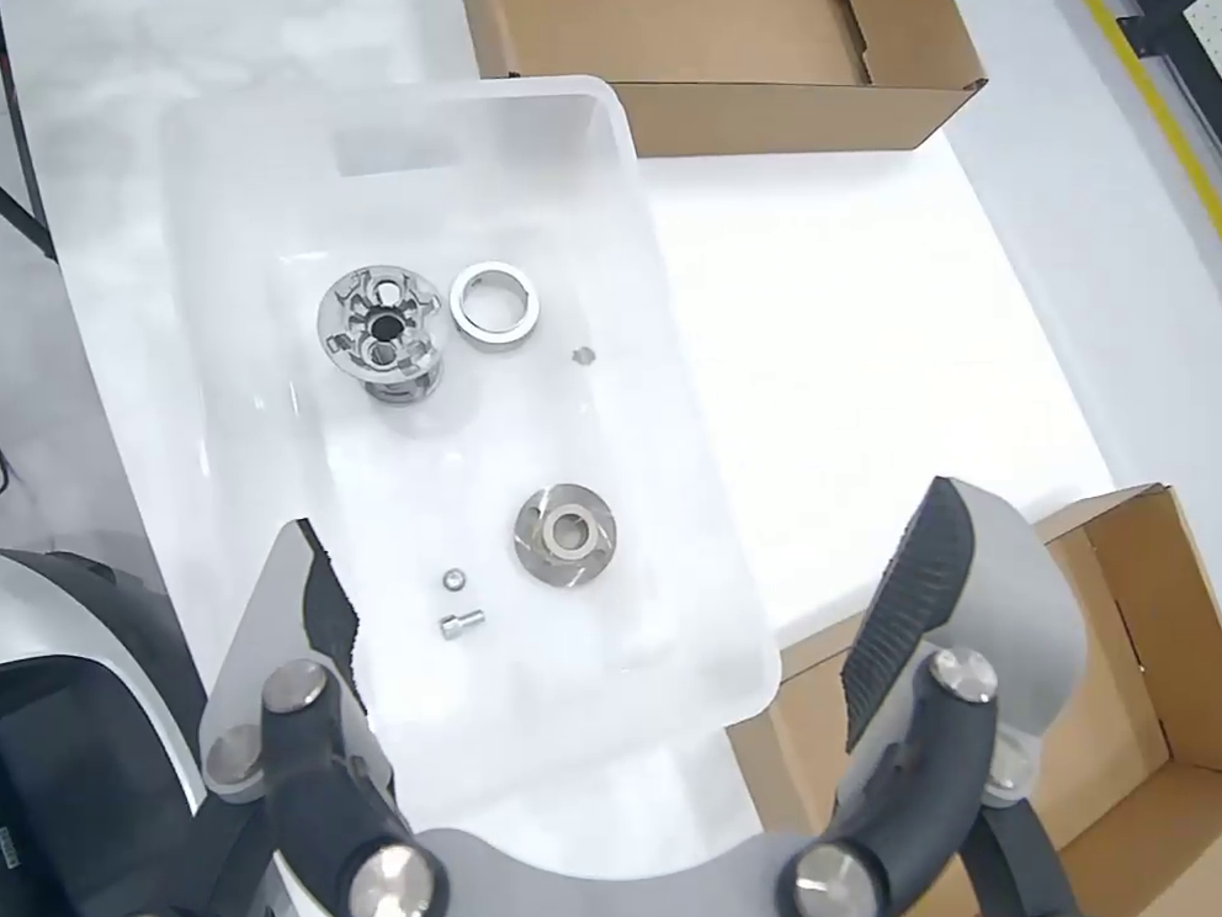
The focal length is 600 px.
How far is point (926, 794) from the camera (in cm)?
6.4
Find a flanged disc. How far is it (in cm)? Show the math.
Location: (568, 537)
Edges: (528, 571), (601, 498)
Size in pixels = sqrt((601 - 528)^2 + (571 - 498)^2) = 103 px
True size: about 5.4 cm
Depth = focal length * true size / size in pixels = 600 * 5.4 / 103 = 31.5 cm
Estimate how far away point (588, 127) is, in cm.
28.3
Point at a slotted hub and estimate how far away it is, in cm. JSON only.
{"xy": [380, 334], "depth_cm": 27.7}
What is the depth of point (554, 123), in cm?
29.5
